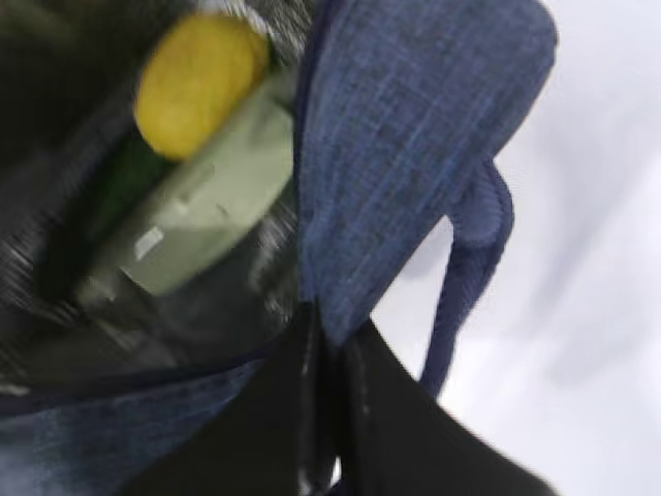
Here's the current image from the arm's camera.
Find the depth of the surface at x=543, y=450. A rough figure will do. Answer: 0.29m
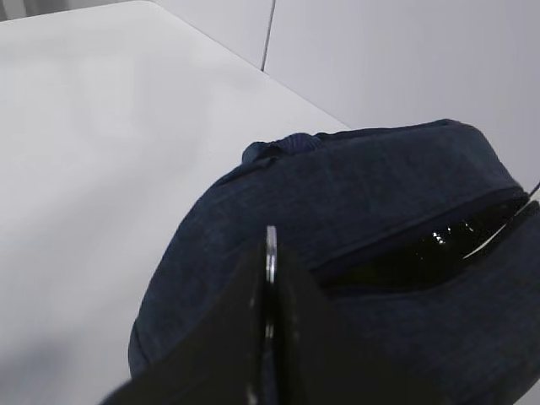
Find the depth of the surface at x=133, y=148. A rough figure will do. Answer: 0.47m
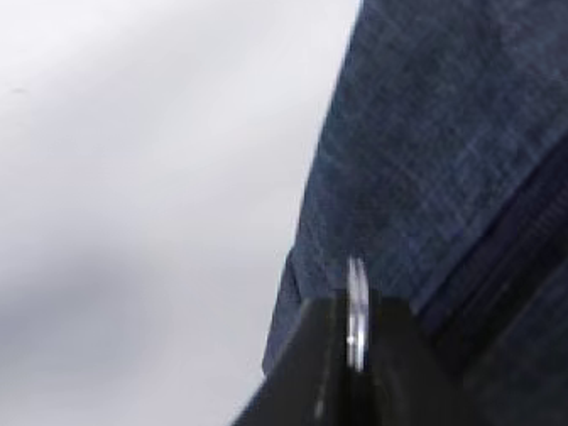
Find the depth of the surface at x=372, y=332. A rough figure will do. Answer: 0.10m
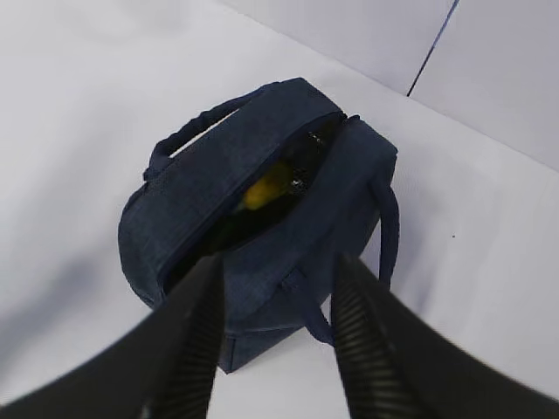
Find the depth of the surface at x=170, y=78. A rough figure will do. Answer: 0.59m
